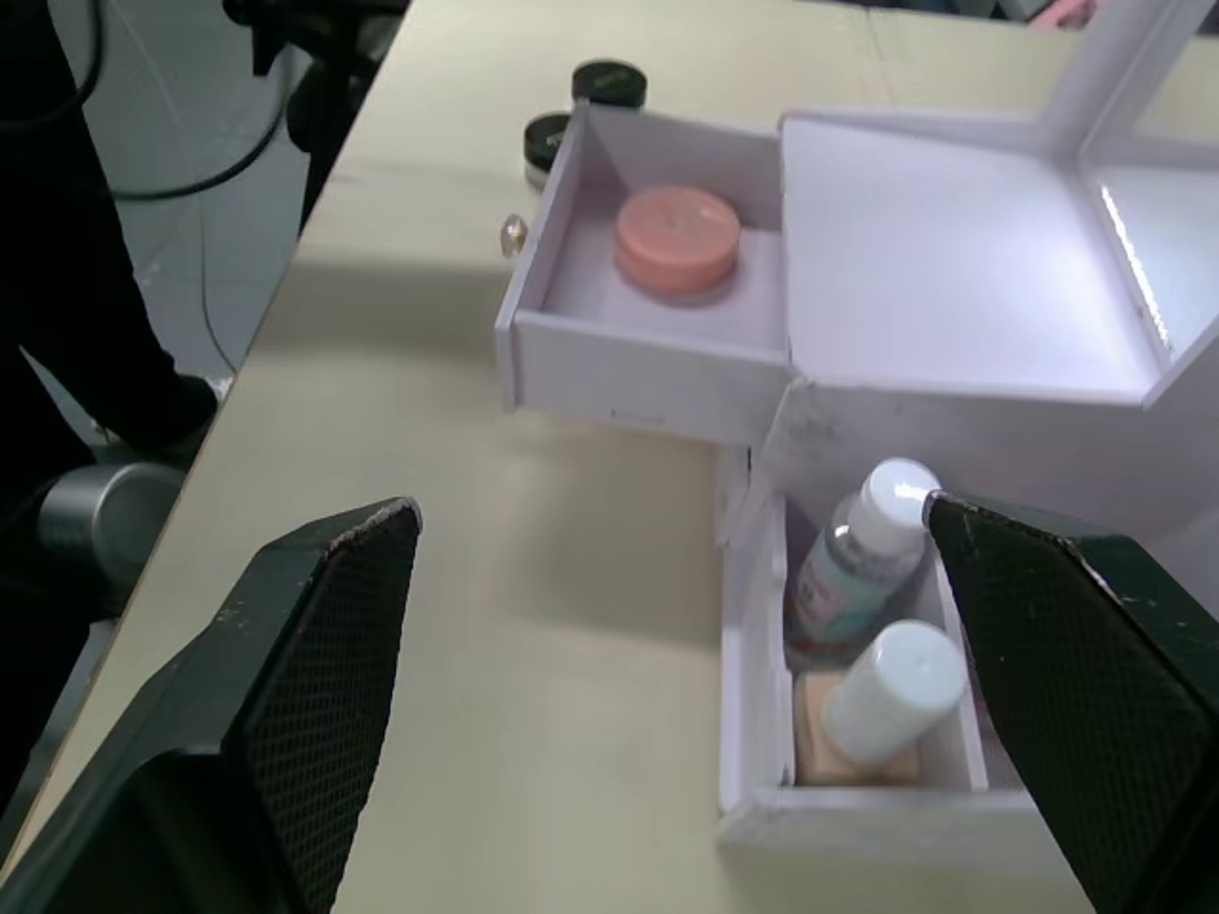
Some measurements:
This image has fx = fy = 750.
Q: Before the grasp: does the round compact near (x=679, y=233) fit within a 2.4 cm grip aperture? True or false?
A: False
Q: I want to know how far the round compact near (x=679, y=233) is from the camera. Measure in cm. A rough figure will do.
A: Approx. 30 cm
